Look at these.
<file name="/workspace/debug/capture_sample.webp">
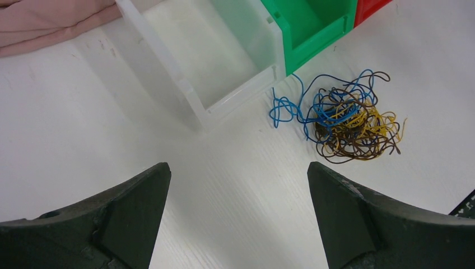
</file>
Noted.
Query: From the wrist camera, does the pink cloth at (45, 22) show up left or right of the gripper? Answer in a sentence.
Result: Relative to my fingers, the pink cloth at (45, 22) is on my left.
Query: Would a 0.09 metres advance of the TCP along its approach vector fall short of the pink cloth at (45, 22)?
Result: yes
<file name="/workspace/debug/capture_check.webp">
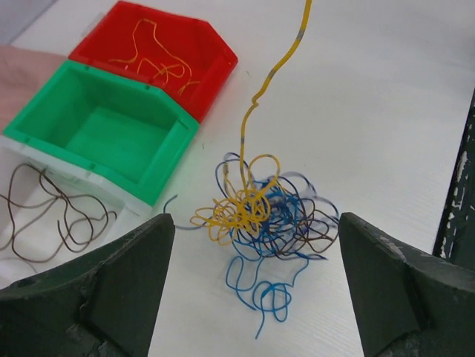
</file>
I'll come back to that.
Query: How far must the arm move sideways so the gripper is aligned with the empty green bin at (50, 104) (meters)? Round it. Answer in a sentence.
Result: The left/right gap between the gripper fingers and the empty green bin at (50, 104) measures 0.25 metres left.
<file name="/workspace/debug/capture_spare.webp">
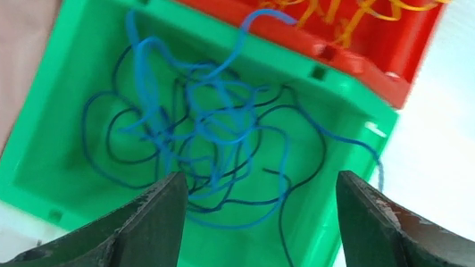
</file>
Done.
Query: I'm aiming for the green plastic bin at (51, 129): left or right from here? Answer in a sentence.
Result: To bring the tool in line with the green plastic bin at (51, 129), nudge it left.
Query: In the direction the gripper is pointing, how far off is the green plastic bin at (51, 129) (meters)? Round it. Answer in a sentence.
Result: Along where the gripper points, the separation between its tips and the green plastic bin at (51, 129) is 0.04 metres.
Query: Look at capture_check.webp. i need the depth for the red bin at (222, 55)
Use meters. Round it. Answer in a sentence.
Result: The scene depth at the red bin at (222, 55) is 0.44 metres.
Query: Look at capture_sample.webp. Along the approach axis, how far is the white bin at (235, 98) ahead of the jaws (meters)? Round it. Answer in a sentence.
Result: The forward offset of the white bin at (235, 98) from the gripper's fingertips along the gripper's pointing direction is 0.13 metres.
